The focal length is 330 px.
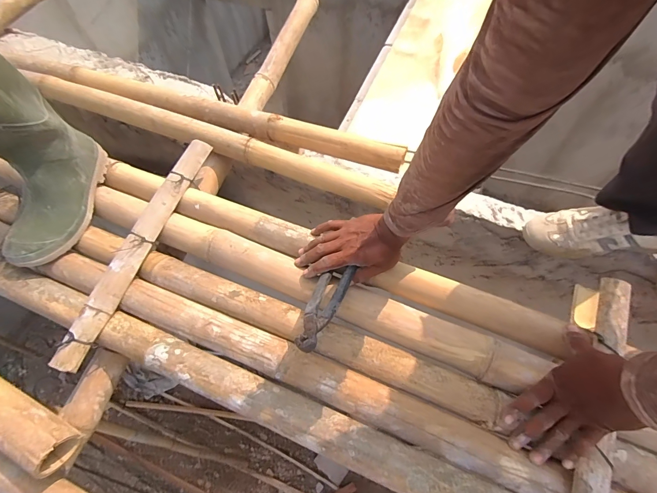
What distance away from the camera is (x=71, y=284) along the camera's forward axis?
57.4 cm

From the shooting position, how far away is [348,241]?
52.3 cm

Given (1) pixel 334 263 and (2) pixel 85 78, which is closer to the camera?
(1) pixel 334 263

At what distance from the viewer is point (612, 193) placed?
0.581 metres

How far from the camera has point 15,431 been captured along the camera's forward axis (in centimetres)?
41.7

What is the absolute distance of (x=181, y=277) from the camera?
567mm

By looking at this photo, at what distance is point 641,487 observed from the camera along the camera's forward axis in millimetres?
417

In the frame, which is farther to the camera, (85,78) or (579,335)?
(85,78)

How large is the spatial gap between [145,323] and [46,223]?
0.252 meters

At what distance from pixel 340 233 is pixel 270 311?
169 mm

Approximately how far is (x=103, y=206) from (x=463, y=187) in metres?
0.638

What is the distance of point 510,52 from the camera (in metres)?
0.242

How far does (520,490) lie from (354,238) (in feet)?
1.299

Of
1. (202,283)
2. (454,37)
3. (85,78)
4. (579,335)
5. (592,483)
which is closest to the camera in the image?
(592,483)

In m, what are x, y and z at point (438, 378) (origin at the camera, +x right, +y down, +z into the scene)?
(0.158, 0.189, 0.477)

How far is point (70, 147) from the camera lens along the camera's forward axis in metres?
0.579

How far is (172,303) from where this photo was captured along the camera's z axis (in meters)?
0.540

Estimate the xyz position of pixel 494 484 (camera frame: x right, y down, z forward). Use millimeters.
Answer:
(213, 306, 427)

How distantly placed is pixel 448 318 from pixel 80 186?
681 mm

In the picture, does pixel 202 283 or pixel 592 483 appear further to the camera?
pixel 202 283

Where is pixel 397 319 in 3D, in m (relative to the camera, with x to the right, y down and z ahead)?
(0.106, 0.111, 0.508)

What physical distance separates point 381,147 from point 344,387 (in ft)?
1.483

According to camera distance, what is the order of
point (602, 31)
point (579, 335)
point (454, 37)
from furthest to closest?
point (454, 37) → point (579, 335) → point (602, 31)
